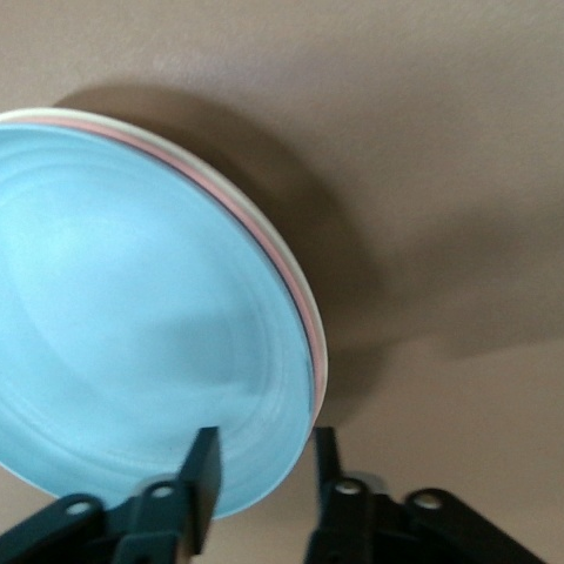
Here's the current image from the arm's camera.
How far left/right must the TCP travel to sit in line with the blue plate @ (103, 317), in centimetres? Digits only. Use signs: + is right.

-7.6

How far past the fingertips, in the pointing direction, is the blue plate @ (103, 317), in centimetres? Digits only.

4.7

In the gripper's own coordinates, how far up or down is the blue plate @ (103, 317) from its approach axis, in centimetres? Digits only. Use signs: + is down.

-3.9

